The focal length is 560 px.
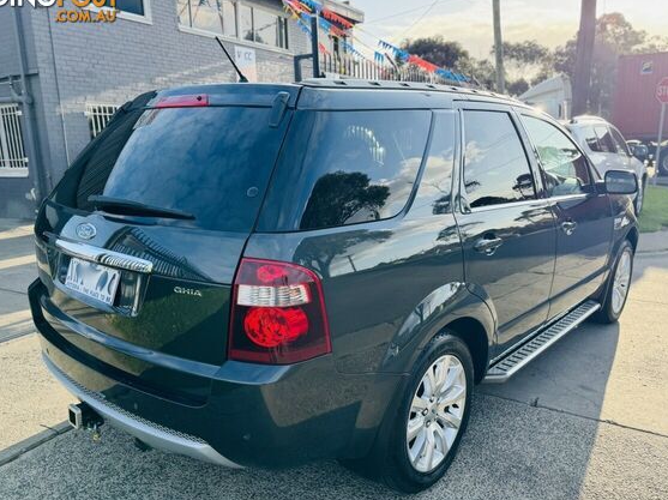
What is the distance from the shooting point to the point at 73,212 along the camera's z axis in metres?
2.53

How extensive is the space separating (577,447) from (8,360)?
3.86 meters

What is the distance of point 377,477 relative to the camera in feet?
8.00

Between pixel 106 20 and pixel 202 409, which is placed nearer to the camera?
pixel 202 409

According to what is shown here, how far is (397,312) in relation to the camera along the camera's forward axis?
7.57 feet

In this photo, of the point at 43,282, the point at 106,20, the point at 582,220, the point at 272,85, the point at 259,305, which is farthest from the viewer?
the point at 106,20

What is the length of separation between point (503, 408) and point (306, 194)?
2158 millimetres

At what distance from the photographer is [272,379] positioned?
1.92m

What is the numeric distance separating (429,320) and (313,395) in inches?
26.8

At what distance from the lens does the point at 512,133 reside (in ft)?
11.2

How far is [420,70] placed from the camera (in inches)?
629

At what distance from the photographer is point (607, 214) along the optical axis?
14.5 feet

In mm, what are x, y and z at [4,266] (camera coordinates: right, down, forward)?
(-4370, 222, 7265)

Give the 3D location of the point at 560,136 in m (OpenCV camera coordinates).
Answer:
(1.63, -0.82, 4.11)

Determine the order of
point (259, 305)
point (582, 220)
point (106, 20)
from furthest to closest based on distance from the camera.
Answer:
point (106, 20) → point (582, 220) → point (259, 305)

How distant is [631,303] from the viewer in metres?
5.71

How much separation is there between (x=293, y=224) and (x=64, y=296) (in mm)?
1229

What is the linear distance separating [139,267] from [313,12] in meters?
14.7

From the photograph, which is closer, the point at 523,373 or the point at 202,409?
the point at 202,409

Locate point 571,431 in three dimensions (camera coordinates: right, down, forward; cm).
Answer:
(135, 103, 320)

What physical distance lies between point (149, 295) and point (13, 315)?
379 cm

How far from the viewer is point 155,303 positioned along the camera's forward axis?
210 cm
